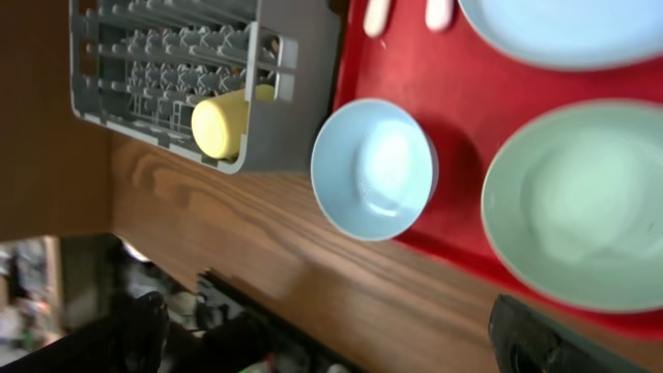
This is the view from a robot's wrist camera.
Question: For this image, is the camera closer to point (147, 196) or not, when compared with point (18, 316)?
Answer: Yep.

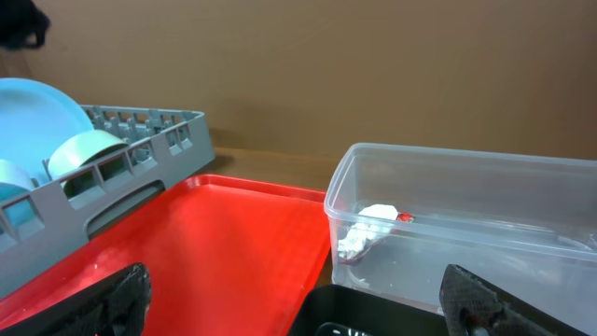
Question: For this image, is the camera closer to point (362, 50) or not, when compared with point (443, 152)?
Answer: Nope.

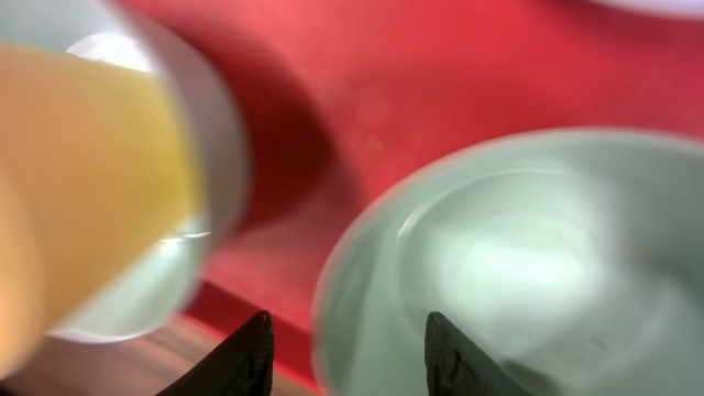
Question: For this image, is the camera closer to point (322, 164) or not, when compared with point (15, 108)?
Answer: Nope.

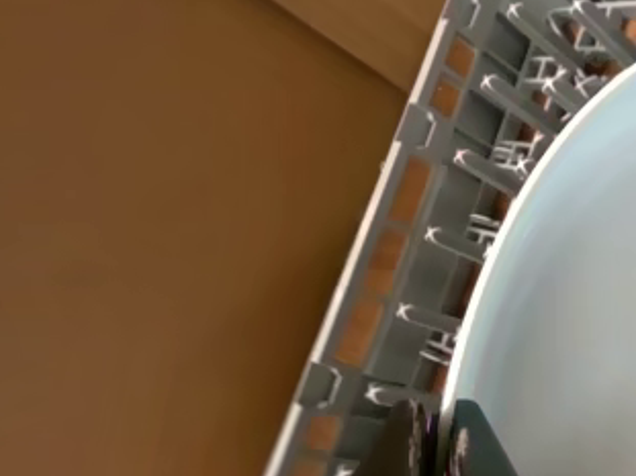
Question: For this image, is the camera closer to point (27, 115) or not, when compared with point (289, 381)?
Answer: Yep.

